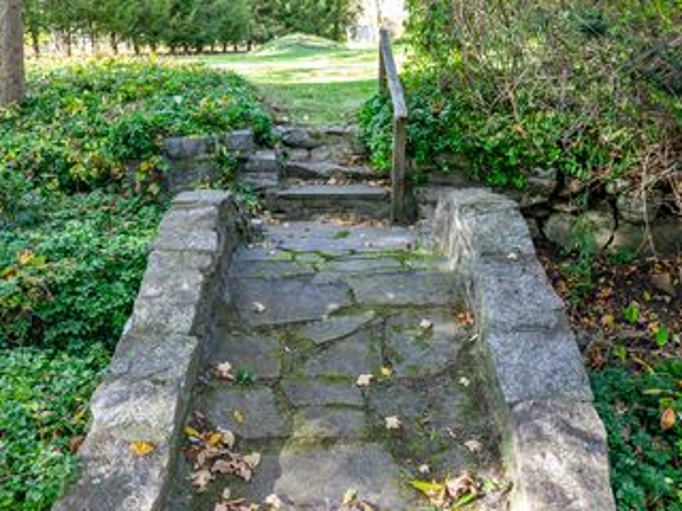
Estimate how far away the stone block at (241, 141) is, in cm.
674.2
